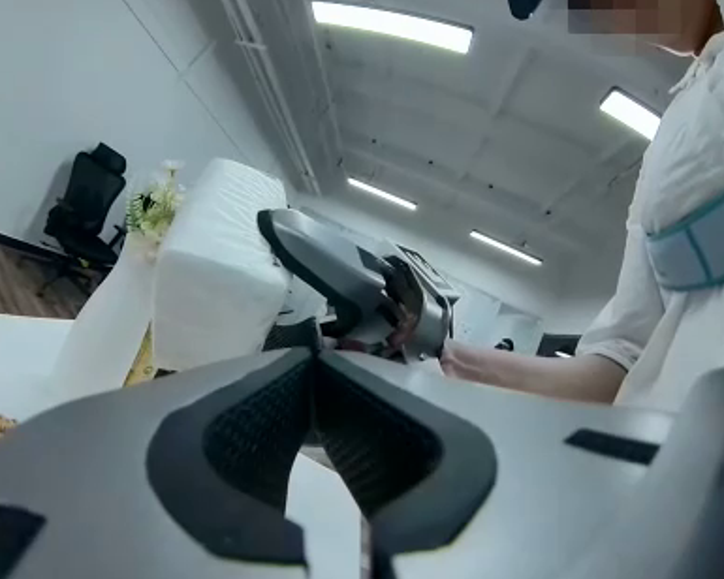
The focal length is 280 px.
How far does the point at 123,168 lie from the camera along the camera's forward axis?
5.428 feet

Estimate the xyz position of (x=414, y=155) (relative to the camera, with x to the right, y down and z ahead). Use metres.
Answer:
(0.908, -2.118, 4.246)

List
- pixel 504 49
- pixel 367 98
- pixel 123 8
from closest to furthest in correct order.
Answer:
pixel 123 8 → pixel 504 49 → pixel 367 98

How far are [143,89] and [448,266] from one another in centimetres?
501.6

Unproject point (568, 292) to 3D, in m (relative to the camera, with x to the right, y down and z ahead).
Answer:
(3.570, 0.209, 4.606)

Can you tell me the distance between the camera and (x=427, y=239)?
5.141 meters

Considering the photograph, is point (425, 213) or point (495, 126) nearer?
point (495, 126)

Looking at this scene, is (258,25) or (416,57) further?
(416,57)

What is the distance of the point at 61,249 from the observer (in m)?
1.567

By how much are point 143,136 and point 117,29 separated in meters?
0.978

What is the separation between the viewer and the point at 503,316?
4.987 m

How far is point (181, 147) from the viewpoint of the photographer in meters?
2.280

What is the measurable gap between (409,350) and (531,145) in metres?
3.840

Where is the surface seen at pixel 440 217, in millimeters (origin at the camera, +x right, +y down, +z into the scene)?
(1504, -1304, 5202)

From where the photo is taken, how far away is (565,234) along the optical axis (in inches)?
168.31

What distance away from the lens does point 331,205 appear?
523.8cm

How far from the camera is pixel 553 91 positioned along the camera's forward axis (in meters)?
2.095

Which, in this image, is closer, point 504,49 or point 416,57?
point 504,49

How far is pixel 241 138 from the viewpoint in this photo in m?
3.045

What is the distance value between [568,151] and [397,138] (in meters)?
2.390

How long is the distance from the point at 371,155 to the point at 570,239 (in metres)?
3.653

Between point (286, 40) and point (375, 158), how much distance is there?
2511 mm

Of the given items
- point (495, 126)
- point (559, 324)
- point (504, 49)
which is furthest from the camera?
point (559, 324)
